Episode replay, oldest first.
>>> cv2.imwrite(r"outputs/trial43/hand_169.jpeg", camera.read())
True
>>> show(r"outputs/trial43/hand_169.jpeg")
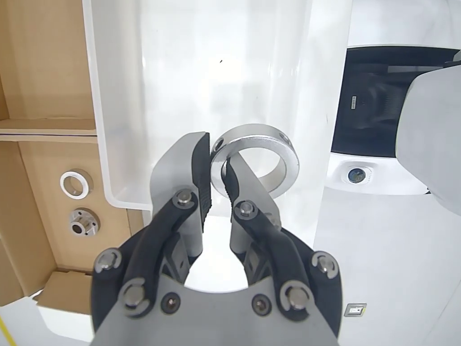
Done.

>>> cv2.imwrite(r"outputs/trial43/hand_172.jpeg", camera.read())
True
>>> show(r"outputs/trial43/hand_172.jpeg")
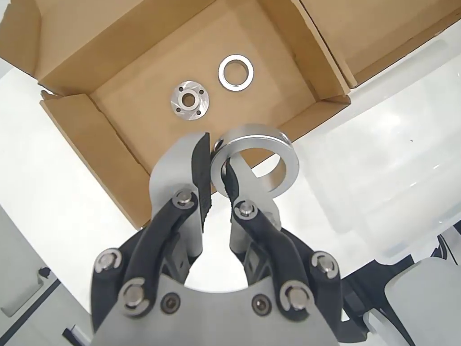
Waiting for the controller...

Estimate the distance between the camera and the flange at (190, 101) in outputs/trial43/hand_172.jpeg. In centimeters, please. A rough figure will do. 32
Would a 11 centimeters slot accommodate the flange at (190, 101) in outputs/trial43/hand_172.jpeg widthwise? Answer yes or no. Yes.
